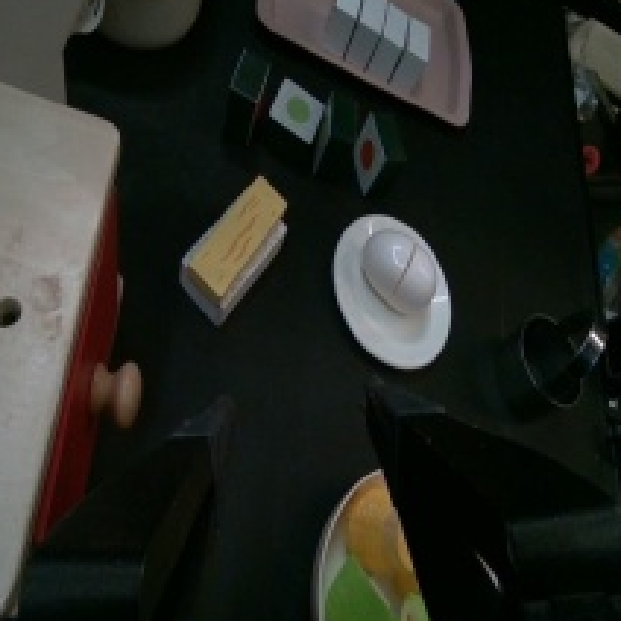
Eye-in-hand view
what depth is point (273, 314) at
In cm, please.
It's roughly 35.3 cm from the lens.
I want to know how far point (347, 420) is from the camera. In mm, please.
345 mm from the camera.
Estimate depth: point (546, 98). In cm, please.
Around 59.1 cm.
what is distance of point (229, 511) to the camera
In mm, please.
The depth is 291 mm.
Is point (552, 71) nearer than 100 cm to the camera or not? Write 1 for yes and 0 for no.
1
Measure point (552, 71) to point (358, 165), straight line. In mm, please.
Just about 355 mm.
